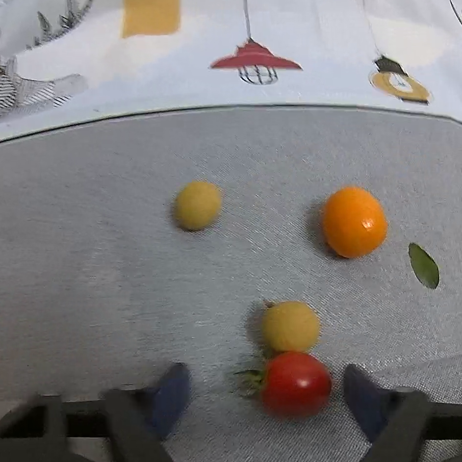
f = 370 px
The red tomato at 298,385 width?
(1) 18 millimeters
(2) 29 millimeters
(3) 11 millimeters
2
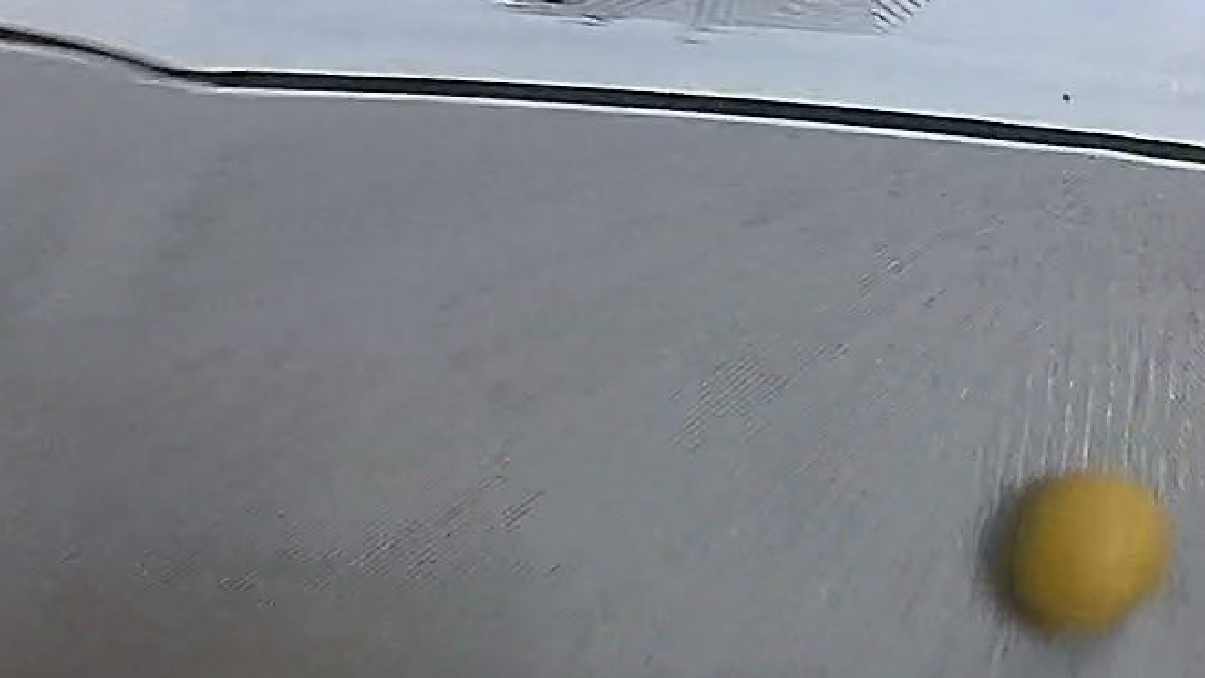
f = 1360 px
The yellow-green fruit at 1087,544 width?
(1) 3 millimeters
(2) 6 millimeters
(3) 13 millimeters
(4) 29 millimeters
4
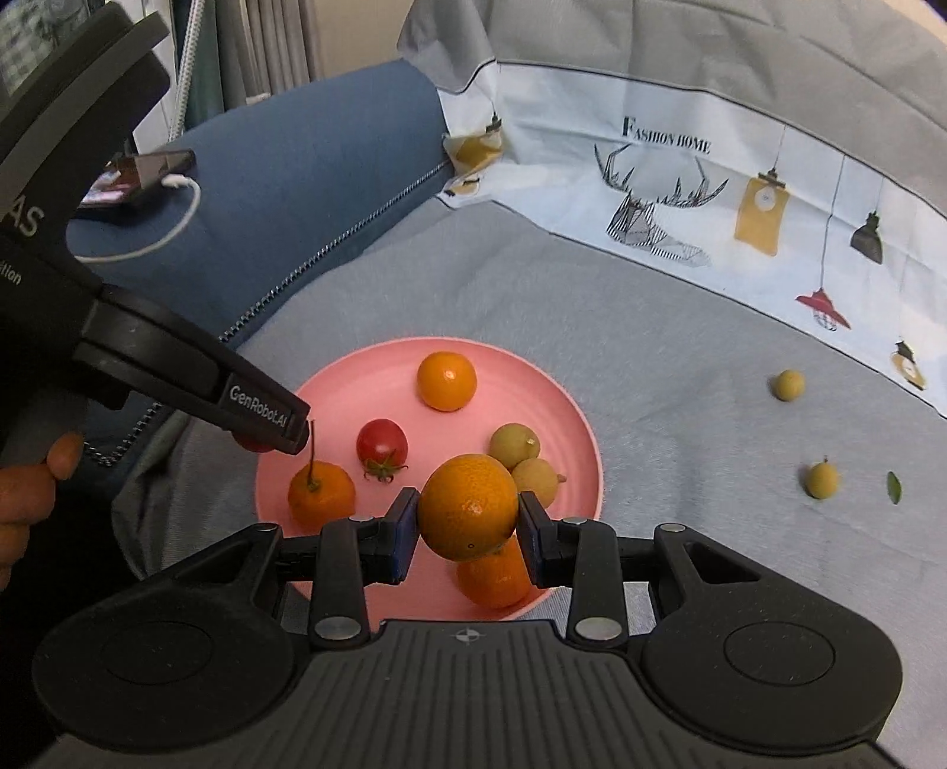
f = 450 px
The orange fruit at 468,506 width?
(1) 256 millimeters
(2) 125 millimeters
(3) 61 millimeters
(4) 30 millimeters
4
